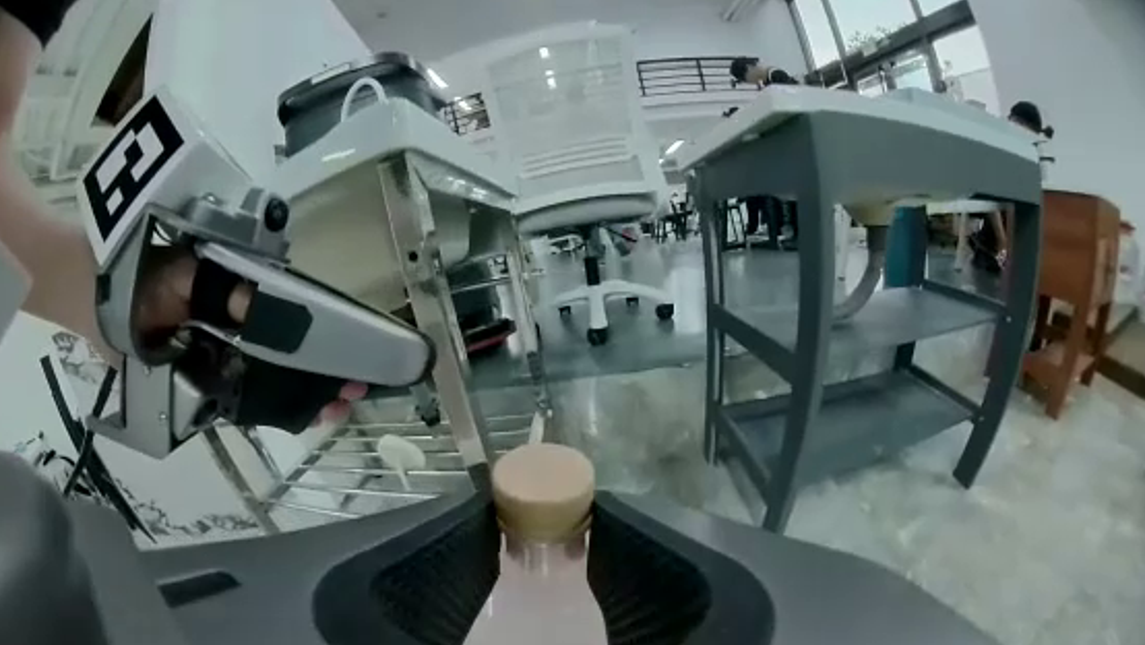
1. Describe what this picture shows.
A gripper holds a capped bottle in a bright room with a white sink on a metal stand, a grey sink table, a wheeled office chair and a second gripper held by a person on the left.
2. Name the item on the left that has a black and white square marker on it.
a hand-held gripper
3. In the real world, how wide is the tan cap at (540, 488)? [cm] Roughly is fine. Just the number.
3
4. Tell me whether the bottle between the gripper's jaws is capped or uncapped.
The bottle is capped.
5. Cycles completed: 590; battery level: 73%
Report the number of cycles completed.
590 cycles
